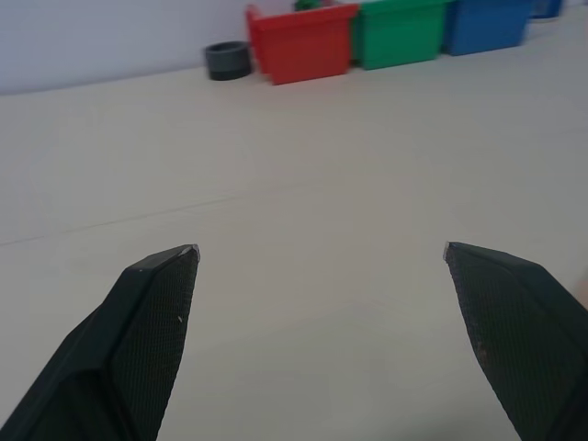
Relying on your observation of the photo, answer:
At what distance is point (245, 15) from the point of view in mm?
559

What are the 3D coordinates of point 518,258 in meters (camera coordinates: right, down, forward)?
(0.050, 0.008, 0.080)

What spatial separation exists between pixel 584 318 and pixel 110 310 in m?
0.08

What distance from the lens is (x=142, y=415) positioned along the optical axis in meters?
0.07

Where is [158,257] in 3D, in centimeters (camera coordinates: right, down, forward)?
(-3.2, 0.8, 8.6)

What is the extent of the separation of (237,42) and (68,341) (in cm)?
56.8

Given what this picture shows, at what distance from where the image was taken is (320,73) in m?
0.50

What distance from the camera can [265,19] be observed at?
1.453ft

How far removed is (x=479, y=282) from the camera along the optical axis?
86 millimetres

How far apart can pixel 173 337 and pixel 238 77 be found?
0.53 metres

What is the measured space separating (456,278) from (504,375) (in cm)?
2.9

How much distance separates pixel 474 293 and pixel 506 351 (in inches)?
0.65

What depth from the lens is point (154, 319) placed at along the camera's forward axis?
0.232ft

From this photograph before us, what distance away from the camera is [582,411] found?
0.06 m

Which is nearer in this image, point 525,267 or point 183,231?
point 525,267

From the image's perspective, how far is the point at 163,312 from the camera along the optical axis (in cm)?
7.5

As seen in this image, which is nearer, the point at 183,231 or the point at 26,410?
the point at 26,410

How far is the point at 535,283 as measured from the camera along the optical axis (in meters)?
0.07

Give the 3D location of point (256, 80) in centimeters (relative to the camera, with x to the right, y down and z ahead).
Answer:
(-5.5, -21.0, 53.1)
